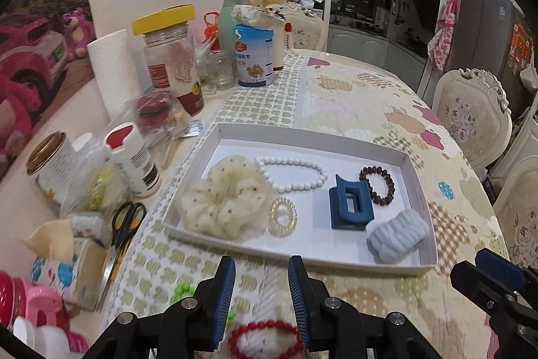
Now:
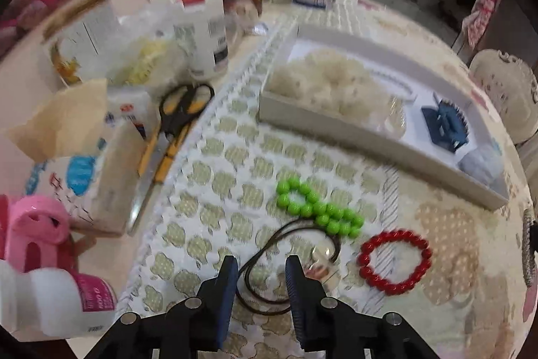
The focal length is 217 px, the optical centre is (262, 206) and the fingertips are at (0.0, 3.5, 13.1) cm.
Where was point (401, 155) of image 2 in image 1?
[277, 257]
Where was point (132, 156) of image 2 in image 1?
[96, 262]
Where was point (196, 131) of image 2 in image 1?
[131, 247]
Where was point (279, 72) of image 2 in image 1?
[178, 200]
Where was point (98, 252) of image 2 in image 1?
[81, 319]
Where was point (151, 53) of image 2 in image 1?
[101, 180]
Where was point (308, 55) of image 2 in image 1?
[211, 168]
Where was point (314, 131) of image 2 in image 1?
[208, 244]
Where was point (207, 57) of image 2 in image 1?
[138, 182]
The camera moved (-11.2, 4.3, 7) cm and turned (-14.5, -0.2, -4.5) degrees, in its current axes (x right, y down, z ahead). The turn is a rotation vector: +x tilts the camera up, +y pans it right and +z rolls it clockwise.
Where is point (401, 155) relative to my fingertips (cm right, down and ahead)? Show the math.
In image 1: (277, 257)
Lens distortion: too large to triangulate
Depth ≈ 16.2 cm
Right of the camera ≈ 12.6 cm
Down from the camera ≈ -4.6 cm
Offset = (right, down, depth) - fingertips = (12.6, -4.6, 16.2) - (0.0, 3.5, 13.1) = (12.6, -8.1, 3.1) cm
Between the fingers? no
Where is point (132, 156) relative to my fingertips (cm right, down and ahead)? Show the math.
In image 1: (96, 262)
Lens distortion: too large to triangulate
Depth ≈ 15.6 cm
Right of the camera ≈ -11.0 cm
Down from the camera ≈ -4.3 cm
Offset = (right, down, depth) - fingertips = (-11.0, -4.3, 15.6) - (0.0, 3.5, 13.1) = (-11.0, -7.8, 2.5) cm
Between the fingers? no
